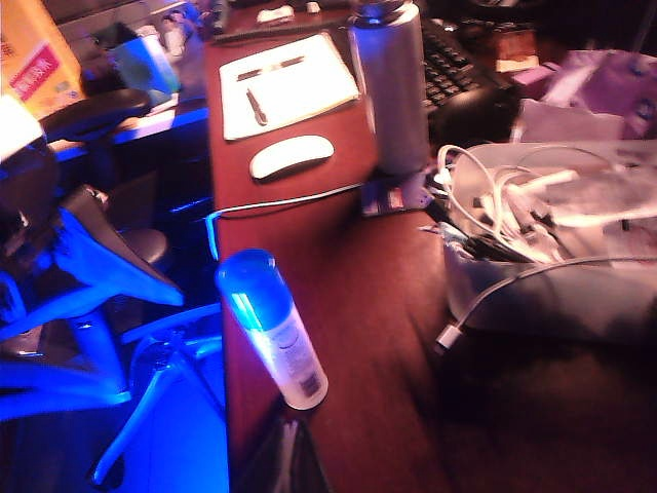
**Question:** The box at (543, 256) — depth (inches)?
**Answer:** 13.6 in.

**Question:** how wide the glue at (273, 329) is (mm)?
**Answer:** 38 mm.

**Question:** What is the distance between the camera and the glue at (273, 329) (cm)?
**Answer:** 30.1 cm.

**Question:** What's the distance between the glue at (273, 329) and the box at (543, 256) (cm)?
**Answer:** 20.4 cm.

